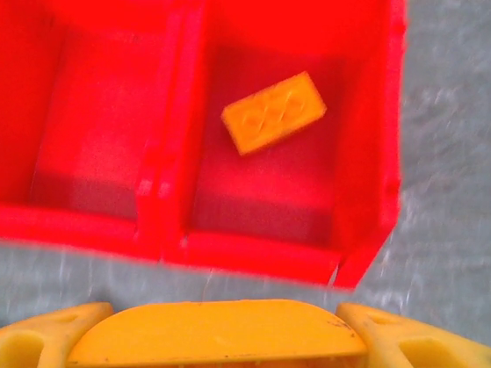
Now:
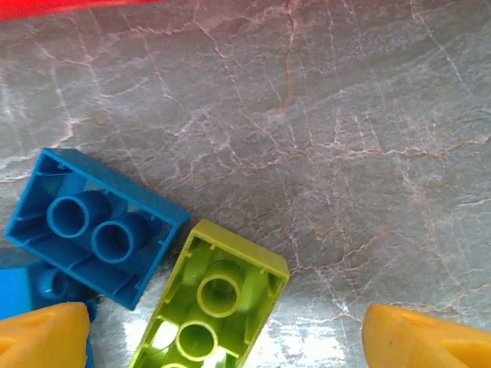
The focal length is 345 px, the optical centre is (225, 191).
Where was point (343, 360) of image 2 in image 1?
out of view
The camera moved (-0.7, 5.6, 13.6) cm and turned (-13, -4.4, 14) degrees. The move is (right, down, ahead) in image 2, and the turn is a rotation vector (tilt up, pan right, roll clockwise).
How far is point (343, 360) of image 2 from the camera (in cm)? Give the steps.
In image 1: out of view, so can't triangulate
Estimated depth ≈ 12.3 cm
